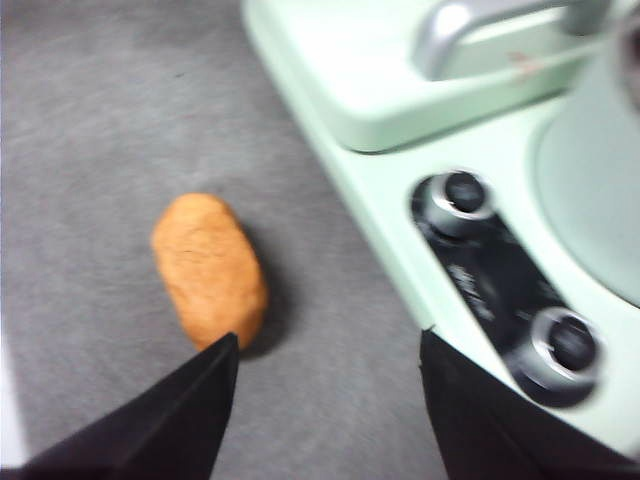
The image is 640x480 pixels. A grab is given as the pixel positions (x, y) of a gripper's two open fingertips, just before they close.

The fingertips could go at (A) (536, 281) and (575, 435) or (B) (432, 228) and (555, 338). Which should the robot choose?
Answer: A

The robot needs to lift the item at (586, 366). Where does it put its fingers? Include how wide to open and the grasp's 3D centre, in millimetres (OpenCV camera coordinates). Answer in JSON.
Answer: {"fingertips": [[520, 298], [587, 413]], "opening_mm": 58, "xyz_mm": [107, 55, 216]}

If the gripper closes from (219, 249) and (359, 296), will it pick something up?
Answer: No

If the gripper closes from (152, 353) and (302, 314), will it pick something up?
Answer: Yes

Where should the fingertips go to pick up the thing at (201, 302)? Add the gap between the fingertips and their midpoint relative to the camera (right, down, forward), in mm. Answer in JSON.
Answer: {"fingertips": [[153, 303], [270, 255]], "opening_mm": 71, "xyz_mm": [-67, 24, 264]}

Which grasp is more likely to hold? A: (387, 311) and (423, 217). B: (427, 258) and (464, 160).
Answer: B

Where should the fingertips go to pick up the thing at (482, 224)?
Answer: [[418, 157], [492, 256]]

